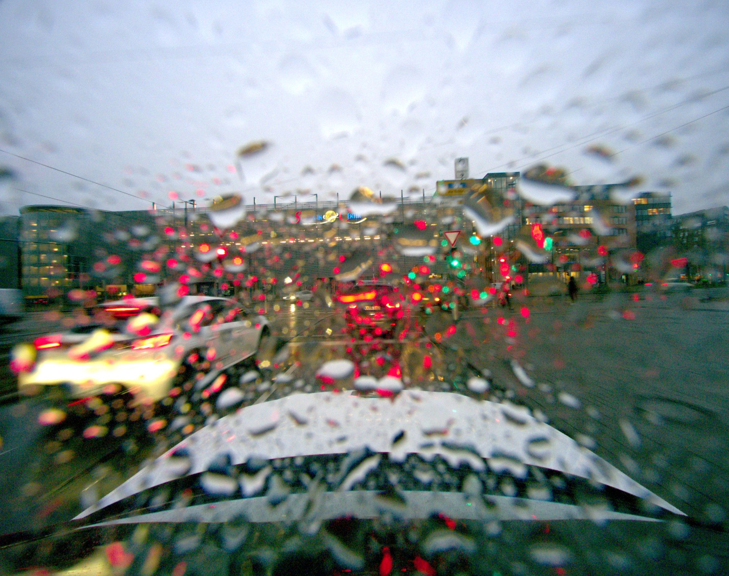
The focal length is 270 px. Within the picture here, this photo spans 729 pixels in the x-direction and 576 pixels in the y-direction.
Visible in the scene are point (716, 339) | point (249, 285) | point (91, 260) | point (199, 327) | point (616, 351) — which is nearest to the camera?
point (199, 327)

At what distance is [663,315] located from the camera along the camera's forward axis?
32.0 feet

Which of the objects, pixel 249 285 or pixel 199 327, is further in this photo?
pixel 249 285

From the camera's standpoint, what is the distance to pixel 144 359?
10.7 ft

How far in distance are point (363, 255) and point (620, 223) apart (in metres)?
70.4

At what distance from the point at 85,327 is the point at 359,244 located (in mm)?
64914

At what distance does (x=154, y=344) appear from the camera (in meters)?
3.33

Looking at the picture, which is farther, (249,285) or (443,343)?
(249,285)

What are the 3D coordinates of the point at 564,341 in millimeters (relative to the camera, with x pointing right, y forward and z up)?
(4592, 6428, -1275)

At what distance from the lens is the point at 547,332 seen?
7658mm

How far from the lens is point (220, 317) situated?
4425mm

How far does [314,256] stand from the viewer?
6772 centimetres

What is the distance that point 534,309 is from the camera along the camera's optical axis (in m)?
14.5

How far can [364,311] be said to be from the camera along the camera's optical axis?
26.6 ft

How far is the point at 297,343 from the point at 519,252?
968cm

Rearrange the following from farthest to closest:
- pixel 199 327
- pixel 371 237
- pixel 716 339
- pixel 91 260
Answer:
1. pixel 371 237
2. pixel 91 260
3. pixel 716 339
4. pixel 199 327

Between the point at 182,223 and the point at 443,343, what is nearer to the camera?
the point at 443,343

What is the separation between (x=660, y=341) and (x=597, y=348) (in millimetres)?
1477

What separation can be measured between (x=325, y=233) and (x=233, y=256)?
57.9 meters

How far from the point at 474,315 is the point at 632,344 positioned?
7.58 m

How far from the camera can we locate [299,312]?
1706 cm

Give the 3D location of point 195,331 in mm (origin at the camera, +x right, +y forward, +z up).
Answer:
(-2464, 3851, -622)

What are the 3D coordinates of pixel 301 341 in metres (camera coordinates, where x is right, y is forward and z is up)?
(-1.95, 7.82, -1.56)
